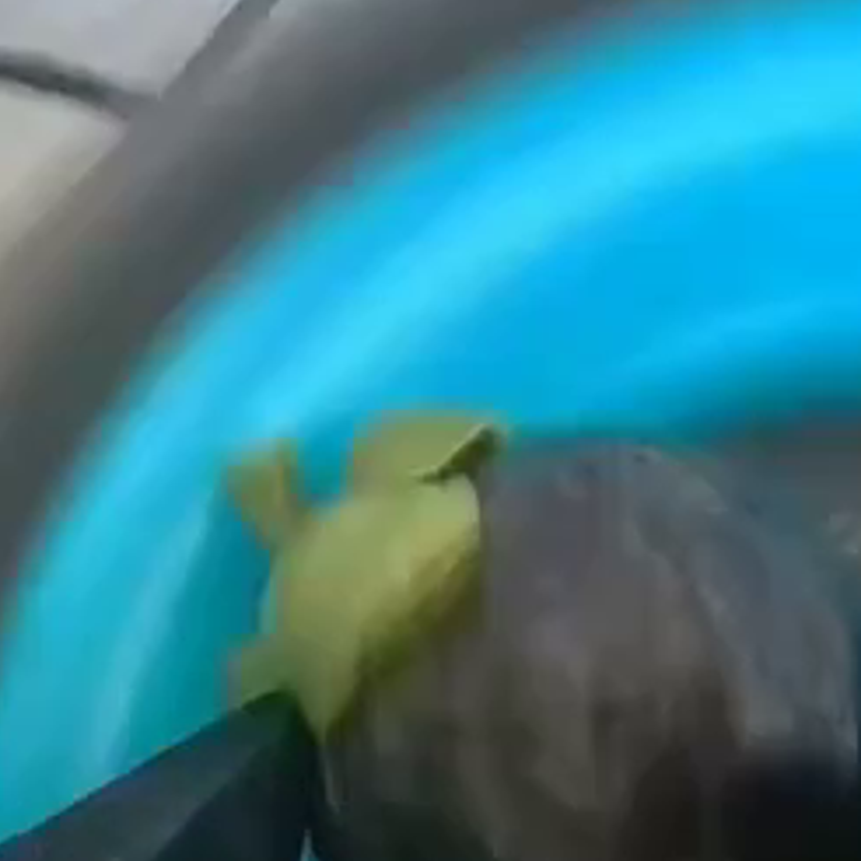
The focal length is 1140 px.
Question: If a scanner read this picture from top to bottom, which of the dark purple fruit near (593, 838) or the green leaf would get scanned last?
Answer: the dark purple fruit

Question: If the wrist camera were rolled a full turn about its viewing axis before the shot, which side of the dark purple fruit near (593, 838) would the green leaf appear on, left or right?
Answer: left

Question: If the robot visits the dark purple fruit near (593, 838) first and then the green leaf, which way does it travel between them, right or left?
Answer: left

